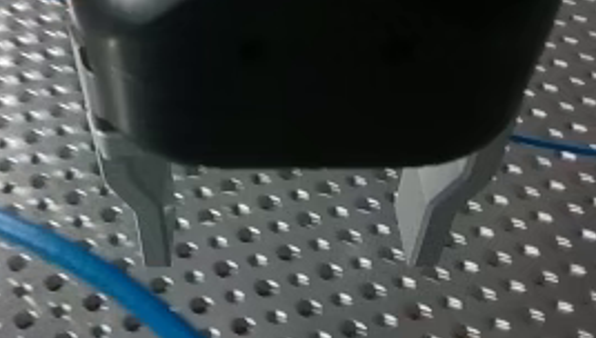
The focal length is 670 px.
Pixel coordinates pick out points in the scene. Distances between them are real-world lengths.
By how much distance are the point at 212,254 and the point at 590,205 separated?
0.17 meters

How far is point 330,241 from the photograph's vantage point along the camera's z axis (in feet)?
0.98

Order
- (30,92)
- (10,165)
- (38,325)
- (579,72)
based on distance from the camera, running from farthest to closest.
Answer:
1. (579,72)
2. (30,92)
3. (10,165)
4. (38,325)

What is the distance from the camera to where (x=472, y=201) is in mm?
316

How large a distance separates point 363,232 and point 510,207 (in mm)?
68

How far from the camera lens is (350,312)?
0.911ft

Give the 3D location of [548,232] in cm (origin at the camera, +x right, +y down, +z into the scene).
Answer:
(10.9, 2.8, 30.8)

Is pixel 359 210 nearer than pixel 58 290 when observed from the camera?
No

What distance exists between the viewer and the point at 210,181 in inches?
12.33

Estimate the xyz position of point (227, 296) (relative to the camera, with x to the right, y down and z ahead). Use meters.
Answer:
(-0.029, 0.054, 0.281)

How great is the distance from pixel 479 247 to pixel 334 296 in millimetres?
68

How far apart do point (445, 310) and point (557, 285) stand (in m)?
0.05

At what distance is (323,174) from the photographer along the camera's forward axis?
320 millimetres

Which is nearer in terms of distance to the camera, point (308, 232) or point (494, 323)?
point (494, 323)

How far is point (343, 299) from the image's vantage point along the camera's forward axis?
0.28 meters

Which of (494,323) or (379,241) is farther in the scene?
(379,241)

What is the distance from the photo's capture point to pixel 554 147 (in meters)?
0.33

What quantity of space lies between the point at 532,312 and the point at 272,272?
4.23 inches

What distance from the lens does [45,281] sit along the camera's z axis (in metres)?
0.28

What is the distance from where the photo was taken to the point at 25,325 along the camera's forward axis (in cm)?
27.1

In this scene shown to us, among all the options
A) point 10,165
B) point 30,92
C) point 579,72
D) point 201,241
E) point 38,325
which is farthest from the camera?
point 579,72

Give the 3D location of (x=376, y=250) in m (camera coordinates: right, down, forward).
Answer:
(0.034, 0.035, 0.296)

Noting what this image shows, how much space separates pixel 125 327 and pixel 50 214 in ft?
0.22
